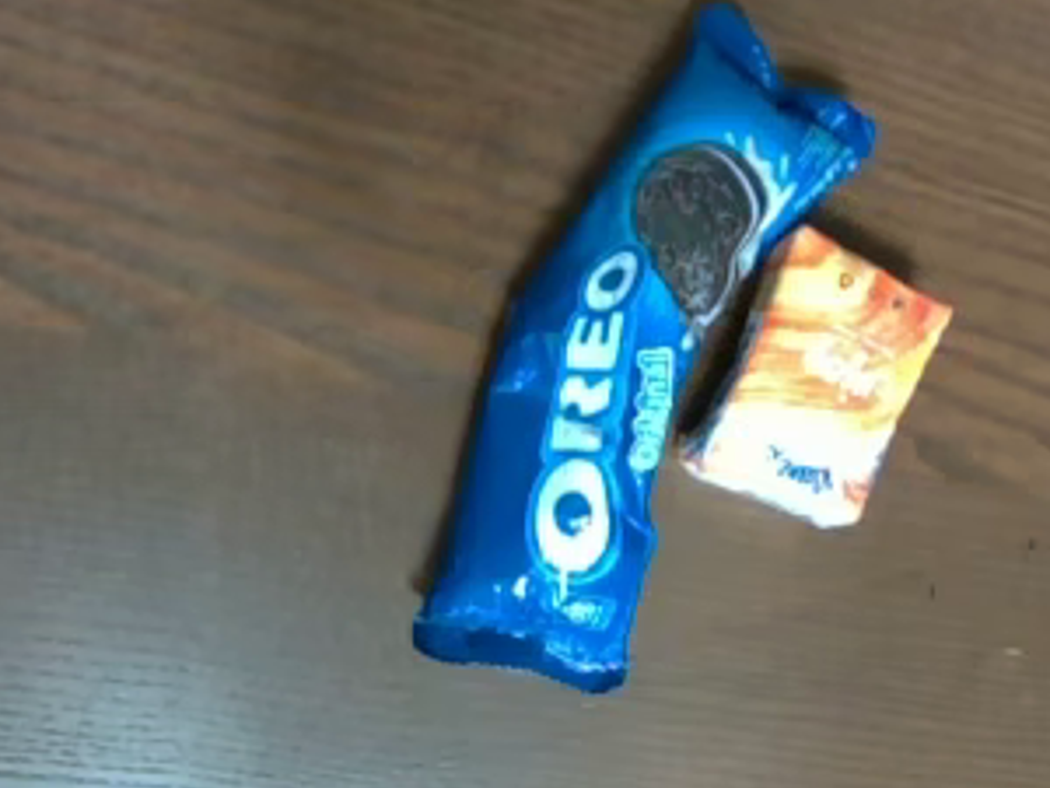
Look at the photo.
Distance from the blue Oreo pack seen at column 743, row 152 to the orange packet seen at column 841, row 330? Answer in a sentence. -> Measured point to point, the orange packet seen at column 841, row 330 and the blue Oreo pack seen at column 743, row 152 are 5.5 cm apart.
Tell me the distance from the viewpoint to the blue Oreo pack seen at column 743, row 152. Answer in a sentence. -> The camera is separated from the blue Oreo pack seen at column 743, row 152 by 30.2 cm.
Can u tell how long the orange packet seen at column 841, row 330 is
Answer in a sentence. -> At full length, the orange packet seen at column 841, row 330 measures close to 7.2 cm.
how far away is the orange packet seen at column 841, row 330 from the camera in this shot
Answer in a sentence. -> The orange packet seen at column 841, row 330 is at a depth of 31.4 cm.
